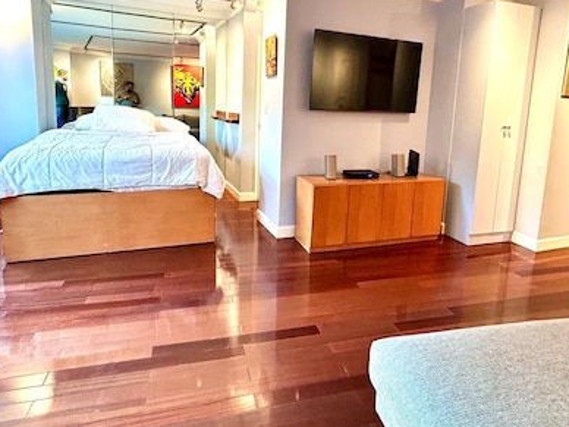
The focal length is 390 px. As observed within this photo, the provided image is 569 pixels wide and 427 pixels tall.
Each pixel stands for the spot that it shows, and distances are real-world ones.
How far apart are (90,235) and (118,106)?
2.07 m

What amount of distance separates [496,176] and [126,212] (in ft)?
10.9

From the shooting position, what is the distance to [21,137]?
4170mm

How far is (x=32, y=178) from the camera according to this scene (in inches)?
117

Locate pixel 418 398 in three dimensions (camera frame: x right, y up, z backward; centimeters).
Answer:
(40, -54, -122)

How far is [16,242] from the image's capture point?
10.0 feet

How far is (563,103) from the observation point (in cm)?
319

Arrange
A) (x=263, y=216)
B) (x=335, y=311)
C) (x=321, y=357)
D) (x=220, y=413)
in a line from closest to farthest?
(x=220, y=413)
(x=321, y=357)
(x=335, y=311)
(x=263, y=216)

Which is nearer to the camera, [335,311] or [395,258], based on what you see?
[335,311]

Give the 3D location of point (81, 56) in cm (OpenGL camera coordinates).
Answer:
(-249, 195, -463)

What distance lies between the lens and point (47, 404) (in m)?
1.80

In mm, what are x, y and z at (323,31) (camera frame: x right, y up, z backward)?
(346, 1614, -3210)

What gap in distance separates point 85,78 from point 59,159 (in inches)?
88.2

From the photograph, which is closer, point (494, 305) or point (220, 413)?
point (220, 413)

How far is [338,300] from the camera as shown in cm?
266

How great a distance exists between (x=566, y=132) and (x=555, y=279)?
52.2 inches

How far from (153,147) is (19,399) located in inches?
78.0

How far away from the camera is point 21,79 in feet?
13.2

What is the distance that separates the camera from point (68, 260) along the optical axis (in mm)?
3162

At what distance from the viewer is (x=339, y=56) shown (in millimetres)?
3332

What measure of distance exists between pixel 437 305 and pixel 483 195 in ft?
4.90

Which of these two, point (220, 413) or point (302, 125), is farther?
point (302, 125)

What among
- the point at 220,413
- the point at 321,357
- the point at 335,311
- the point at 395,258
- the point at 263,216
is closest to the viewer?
the point at 220,413
